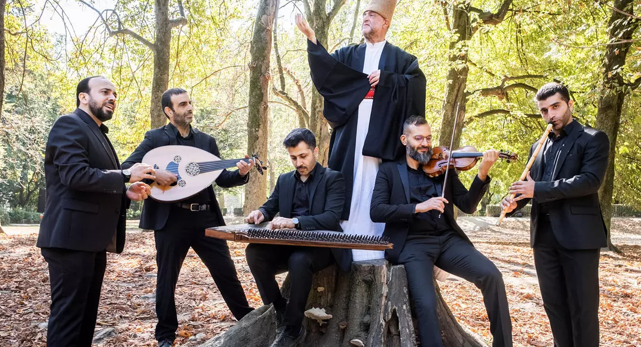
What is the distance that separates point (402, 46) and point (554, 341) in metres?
13.7

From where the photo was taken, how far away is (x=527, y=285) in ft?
28.2

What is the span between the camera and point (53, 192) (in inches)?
151

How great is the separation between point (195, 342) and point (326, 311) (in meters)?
1.42

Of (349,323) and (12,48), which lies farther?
(12,48)

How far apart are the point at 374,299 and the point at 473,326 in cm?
274

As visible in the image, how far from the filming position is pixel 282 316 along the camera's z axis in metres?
4.16

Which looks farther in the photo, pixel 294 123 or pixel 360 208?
pixel 294 123

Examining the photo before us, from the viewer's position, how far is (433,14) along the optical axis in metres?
13.6

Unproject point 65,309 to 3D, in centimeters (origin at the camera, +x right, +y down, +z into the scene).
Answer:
(-172, 92, 371)

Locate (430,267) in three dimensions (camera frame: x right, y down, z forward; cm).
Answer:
(78, 67, 382)

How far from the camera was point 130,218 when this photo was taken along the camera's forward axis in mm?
37291

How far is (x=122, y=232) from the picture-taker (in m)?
4.28

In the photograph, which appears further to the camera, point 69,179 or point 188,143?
point 188,143

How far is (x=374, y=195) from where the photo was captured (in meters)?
4.11

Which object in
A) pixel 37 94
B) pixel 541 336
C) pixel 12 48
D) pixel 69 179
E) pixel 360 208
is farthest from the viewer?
pixel 37 94

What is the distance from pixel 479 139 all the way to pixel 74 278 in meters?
16.7

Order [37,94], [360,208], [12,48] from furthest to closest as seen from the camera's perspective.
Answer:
[37,94], [12,48], [360,208]

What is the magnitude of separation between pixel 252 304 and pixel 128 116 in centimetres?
2782

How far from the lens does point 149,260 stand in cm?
921

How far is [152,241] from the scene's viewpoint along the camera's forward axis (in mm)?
11768

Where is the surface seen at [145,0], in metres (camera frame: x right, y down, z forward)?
(-4.76, -4.71, 15.05)

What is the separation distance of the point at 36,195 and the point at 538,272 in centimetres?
4205
